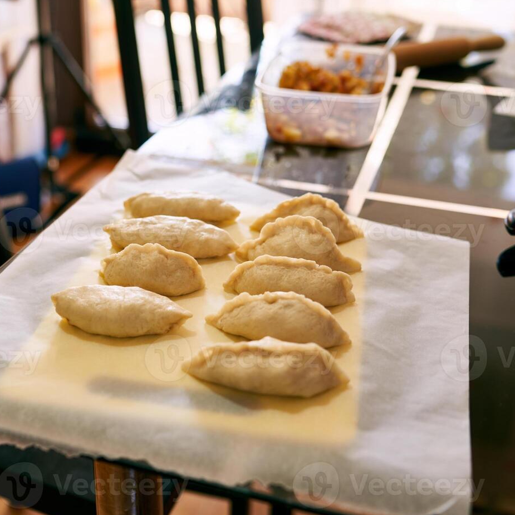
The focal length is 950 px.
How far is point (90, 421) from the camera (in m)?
0.719
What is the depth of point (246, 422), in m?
0.718
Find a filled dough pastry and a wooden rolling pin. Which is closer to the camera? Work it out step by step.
Filled dough pastry: at (269, 367), depth ≈ 73.4 cm
Wooden rolling pin: at (442, 50), depth ≈ 139.1 cm
Compare the depths: 73.4 < 139.1
Closer: filled dough pastry
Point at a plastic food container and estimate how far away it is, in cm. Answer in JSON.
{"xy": [323, 106], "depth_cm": 111.7}
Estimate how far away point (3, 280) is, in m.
0.848
